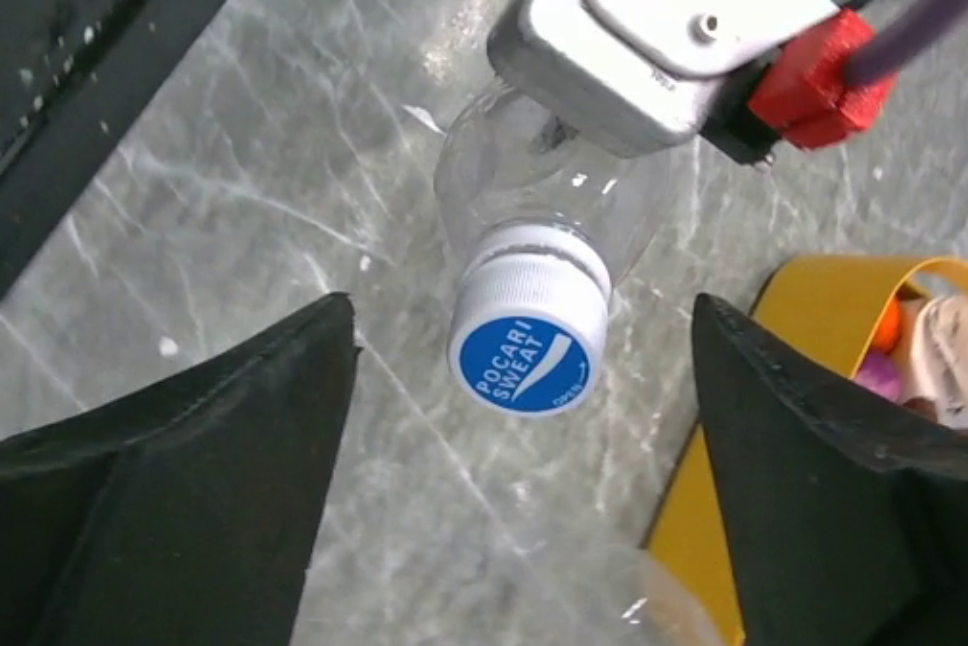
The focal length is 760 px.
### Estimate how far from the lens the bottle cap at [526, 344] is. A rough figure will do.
~14 cm.

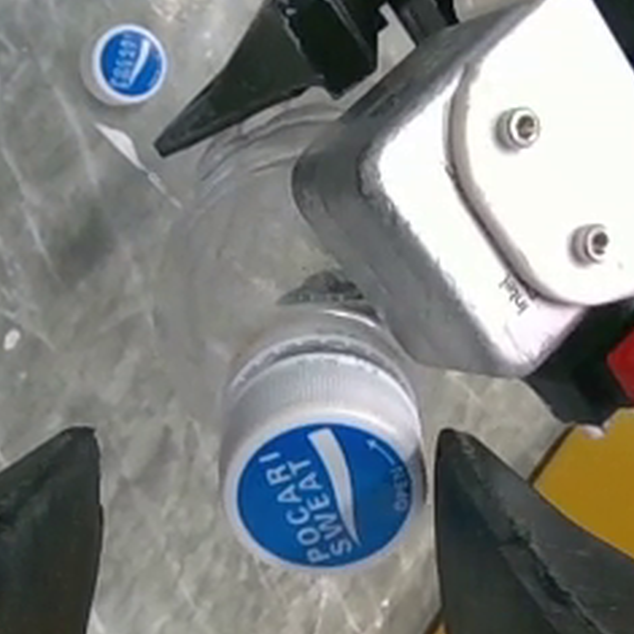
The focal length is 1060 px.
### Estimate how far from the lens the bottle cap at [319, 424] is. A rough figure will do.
~14 cm.

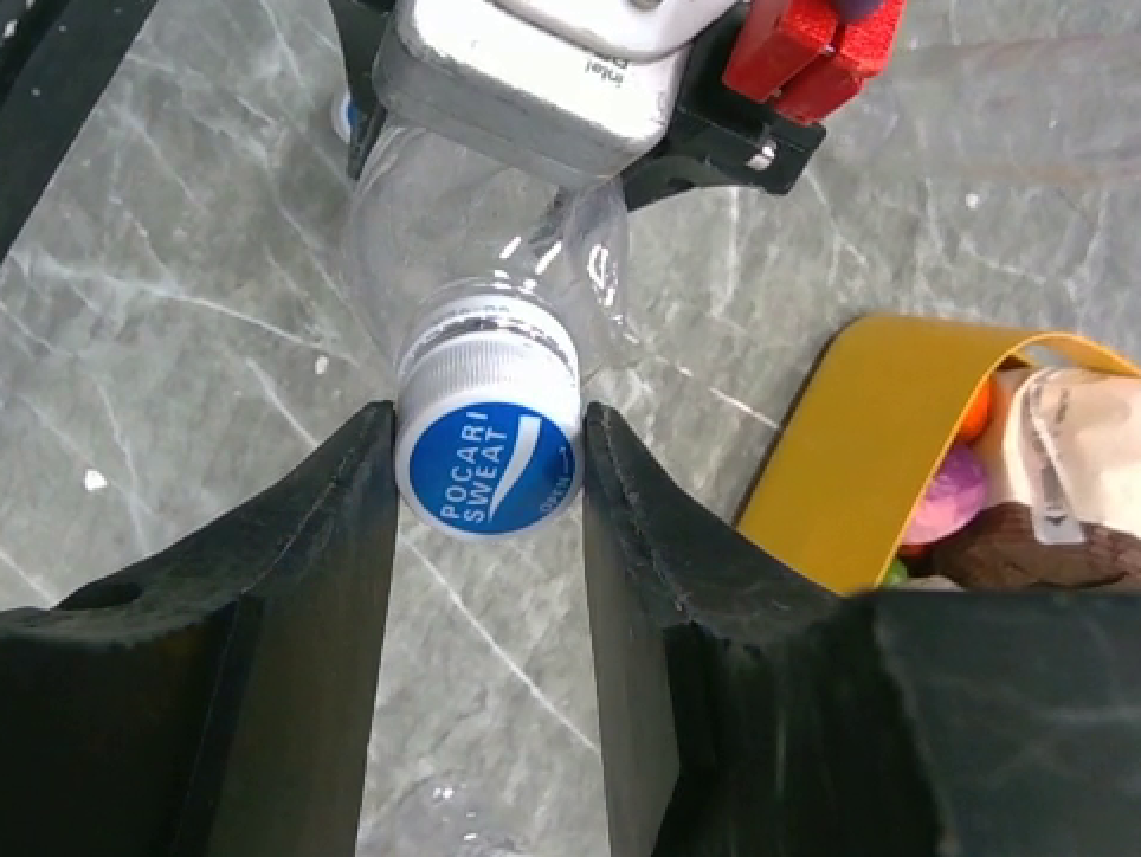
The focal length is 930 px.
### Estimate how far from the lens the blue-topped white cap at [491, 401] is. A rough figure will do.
~13 cm.

